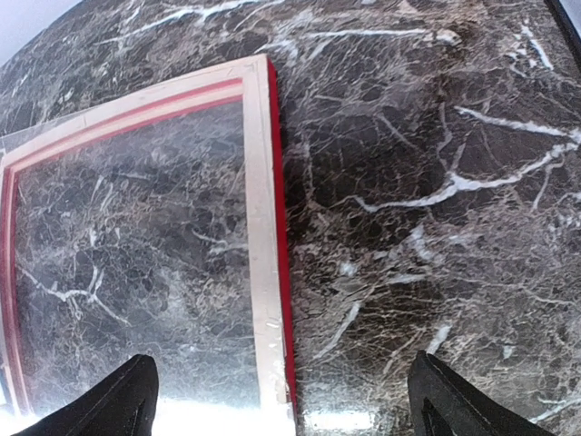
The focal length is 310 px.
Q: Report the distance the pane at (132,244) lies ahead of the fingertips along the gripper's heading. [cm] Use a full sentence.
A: In the gripper's forward direction, the gap from the tips to the pane at (132,244) measures 11.7 cm.
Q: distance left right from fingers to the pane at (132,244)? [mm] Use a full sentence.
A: Laterally, the pane at (132,244) lies away from the gripper tips by 110 mm left.
